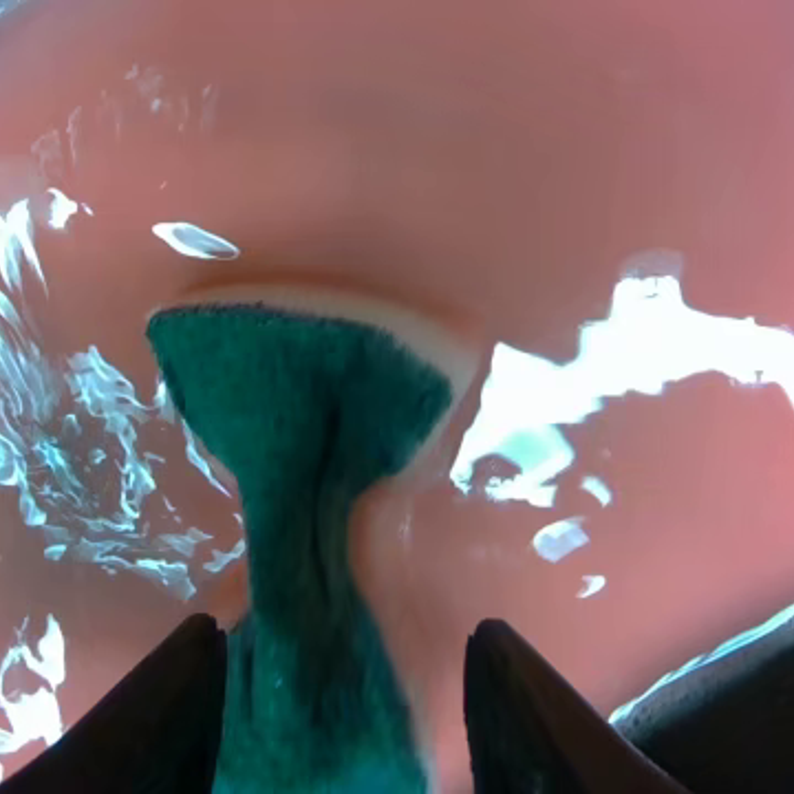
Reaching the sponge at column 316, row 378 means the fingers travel 4 mm left, 25 mm up and 34 mm forward.
